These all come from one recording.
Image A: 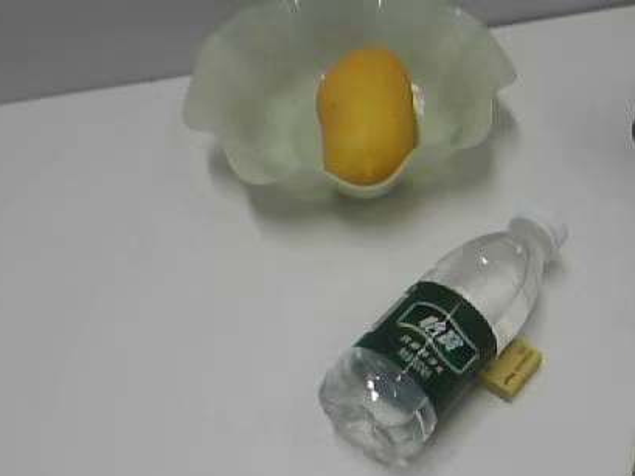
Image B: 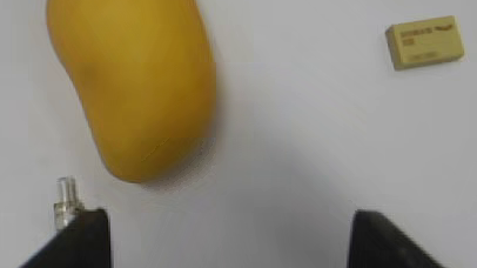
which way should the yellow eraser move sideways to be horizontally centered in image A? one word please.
left
